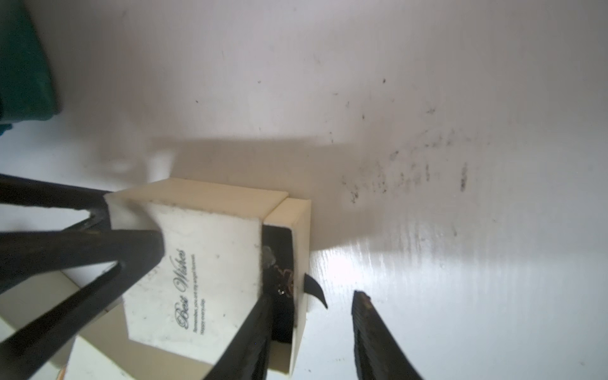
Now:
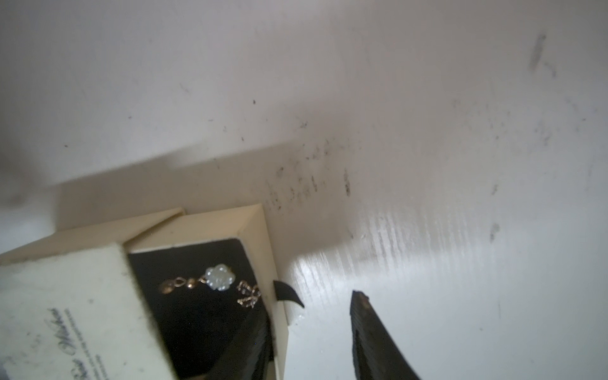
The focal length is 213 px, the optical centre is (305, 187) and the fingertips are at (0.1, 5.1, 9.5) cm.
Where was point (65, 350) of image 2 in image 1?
[177, 286]
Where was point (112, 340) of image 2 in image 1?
[222, 293]
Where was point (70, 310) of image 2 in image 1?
[196, 257]
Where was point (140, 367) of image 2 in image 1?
[235, 323]
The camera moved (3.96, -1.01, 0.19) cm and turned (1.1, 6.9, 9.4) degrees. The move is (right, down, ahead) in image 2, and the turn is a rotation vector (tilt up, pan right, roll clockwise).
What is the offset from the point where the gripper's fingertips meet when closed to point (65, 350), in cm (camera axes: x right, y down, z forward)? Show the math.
Match in image 1: (177, 286)
Lens distortion: small
With the camera's turn undone = (177, 286) rotated by (-1.1, -6.9, -9.4) degrees = (158, 323)
Parallax in x = 158 - 65 = 93 px
Pixels from centre = 158 - 305 = -147 px
Depth = (focal length × move right - pixels from centre × move ahead) / parallax = (213 × 3.96 - (-147) × 0.19) / 93 = (843.48 - (-27.93)) / 93 = 871.41 / 93 = 9.4 cm
Right of the camera ≈ -10.6 cm
Down from the camera ≈ 6.7 cm
From the fingertips = (right, down, depth) - fingertips = (-10.6, 6.7, 9.4) - (0.1, 5.1, 9.5) = (-10.7, 1.6, -0.1) cm
If I closed now, would that point be between the fingertips? no
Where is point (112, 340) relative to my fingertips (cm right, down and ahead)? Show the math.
Match in image 1: (222, 293)
Lens distortion: small
With the camera's turn undone = (222, 293) rotated by (-1.1, -6.9, -9.4) degrees = (210, 319)
Parallax in x = 210 - 112 = 98 px
Pixels from centre = 210 - 305 = -95 px
Depth = (focal length × move right - pixels from centre × move ahead) / parallax = (213 × 3.96 - (-95) × 0.19) / 98 = (843.48 - (-18.05)) / 98 = 861.53 / 98 = 8.8 cm
Right of the camera ≈ -8.0 cm
Down from the camera ≈ 5.9 cm
From the fingertips = (right, down, depth) - fingertips = (-8.0, 5.9, 8.8) - (0.1, 5.1, 9.5) = (-8.1, 0.8, -0.7) cm
If I closed now, would that point be between the fingertips? no
